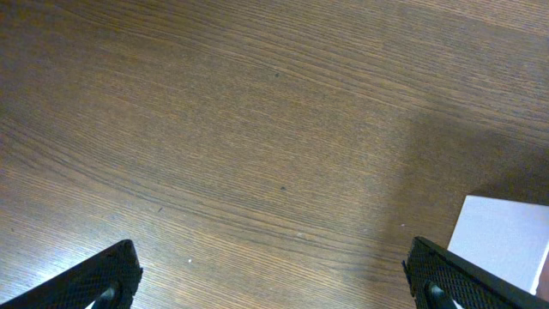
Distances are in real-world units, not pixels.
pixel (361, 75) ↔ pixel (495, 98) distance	5.2 inches.
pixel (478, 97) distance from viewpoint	10.6 inches.
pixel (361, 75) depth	11.0 inches.
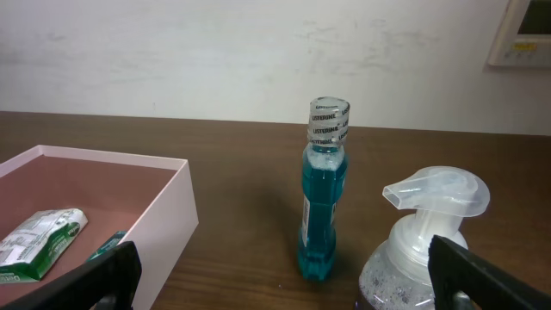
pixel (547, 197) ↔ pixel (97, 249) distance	23.6 inches.
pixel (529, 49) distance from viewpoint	18.9 inches.
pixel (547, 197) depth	15.8 inches.
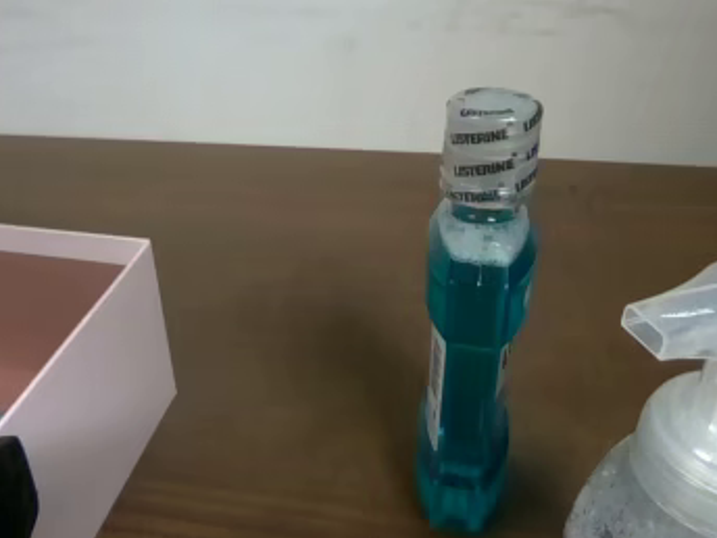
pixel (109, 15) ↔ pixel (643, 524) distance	22.6 inches.
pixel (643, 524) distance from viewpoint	6.6 inches.
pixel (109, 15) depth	22.7 inches.
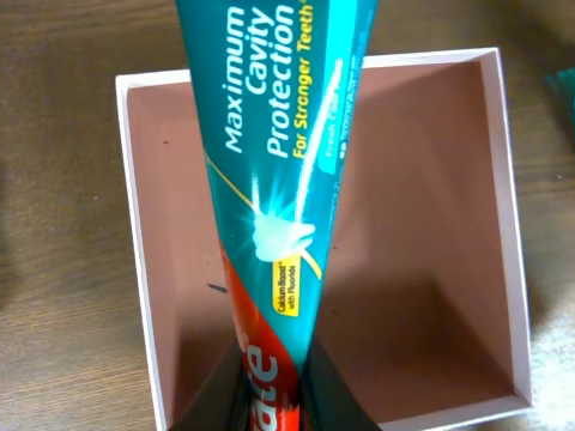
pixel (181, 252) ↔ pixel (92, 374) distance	4.1 inches.
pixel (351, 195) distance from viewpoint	11.2 inches.
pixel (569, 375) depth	12.2 inches.
